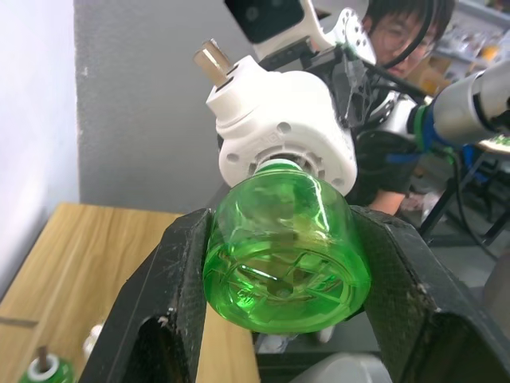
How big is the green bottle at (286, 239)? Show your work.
True span ~ 5.7 cm
Endpoints: (286, 160), (286, 333)
Span in the image = 333 - 160 = 173 px
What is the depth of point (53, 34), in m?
0.45
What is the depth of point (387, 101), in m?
0.34
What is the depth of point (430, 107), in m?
0.32
